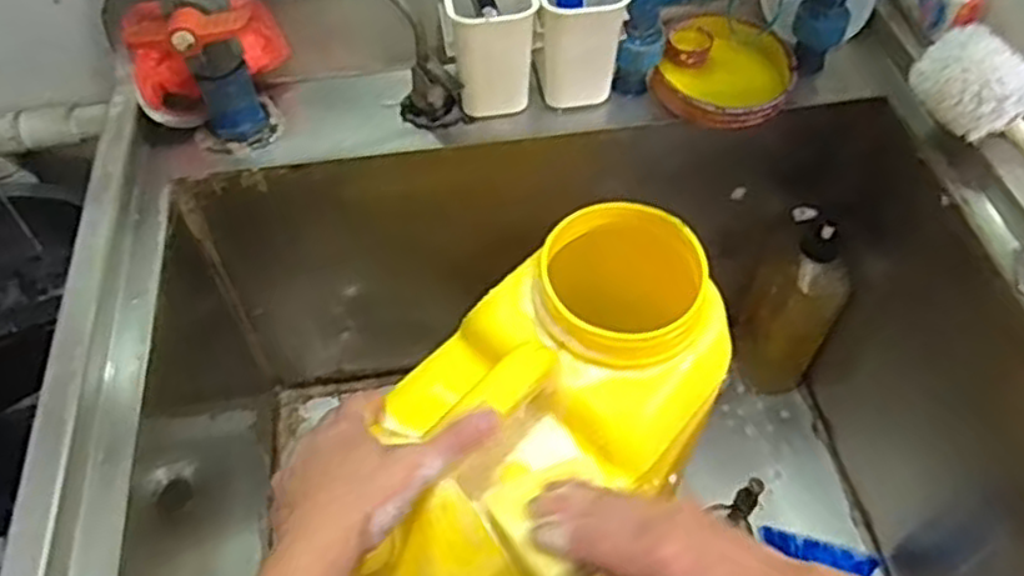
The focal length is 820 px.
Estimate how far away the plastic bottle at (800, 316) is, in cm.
88.0
